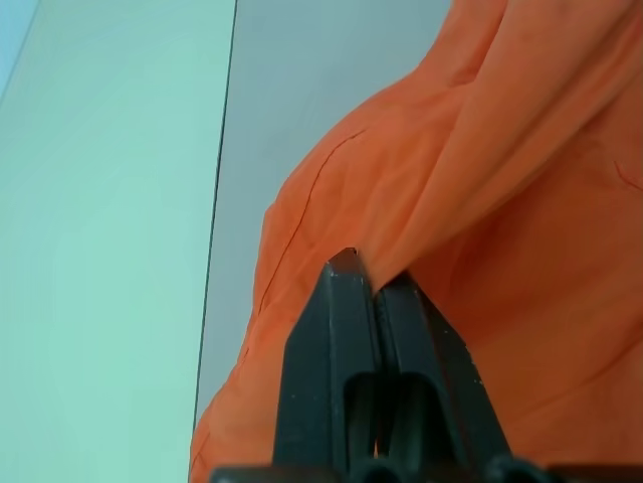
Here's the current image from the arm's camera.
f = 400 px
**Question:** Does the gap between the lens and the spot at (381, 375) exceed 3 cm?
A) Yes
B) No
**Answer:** A

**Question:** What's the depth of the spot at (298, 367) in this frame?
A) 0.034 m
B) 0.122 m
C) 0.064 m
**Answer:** C

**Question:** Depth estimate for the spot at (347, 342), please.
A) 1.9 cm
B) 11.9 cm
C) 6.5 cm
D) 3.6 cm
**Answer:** C

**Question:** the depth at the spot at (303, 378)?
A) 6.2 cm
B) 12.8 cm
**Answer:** A

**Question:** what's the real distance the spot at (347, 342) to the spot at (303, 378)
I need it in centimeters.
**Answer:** 0.9 cm

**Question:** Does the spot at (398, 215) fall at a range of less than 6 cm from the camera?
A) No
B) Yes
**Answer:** A

